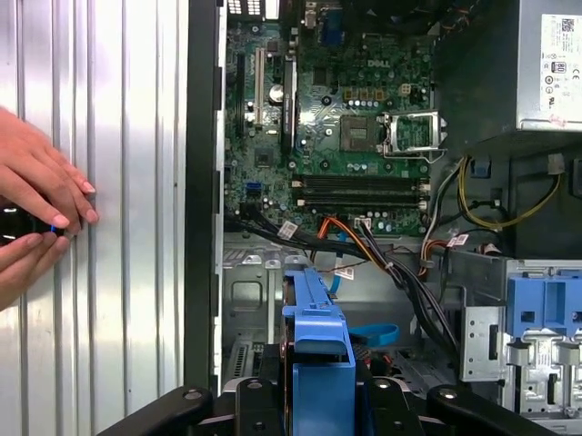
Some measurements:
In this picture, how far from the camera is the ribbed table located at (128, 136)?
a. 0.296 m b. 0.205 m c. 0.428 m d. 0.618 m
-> c
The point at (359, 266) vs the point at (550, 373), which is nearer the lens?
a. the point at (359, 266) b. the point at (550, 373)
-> b
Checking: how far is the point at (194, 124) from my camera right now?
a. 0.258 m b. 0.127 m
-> a
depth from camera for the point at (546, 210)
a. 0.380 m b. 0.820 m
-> a
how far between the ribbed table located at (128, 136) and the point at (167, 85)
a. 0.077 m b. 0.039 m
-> a
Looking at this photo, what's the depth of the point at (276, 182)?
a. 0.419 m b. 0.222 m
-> a
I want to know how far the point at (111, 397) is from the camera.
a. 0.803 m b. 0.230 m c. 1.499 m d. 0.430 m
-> d
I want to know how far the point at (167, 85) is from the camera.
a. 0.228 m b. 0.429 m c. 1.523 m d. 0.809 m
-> b
